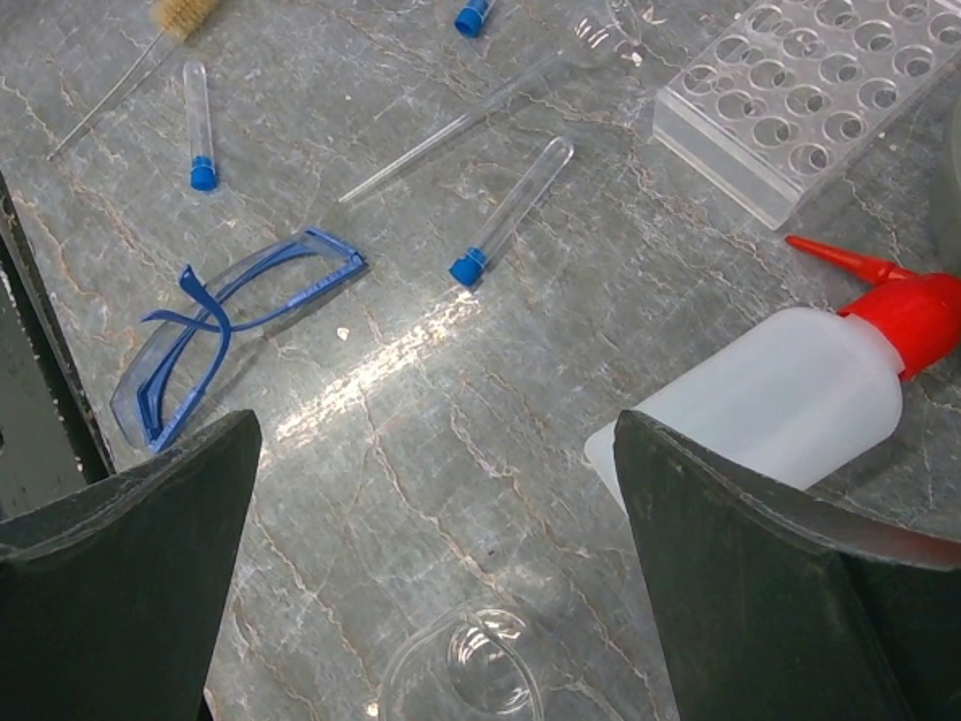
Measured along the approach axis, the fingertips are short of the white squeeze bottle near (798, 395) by 1.9 inches.
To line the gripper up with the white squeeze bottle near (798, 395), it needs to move 5.1 inches right.
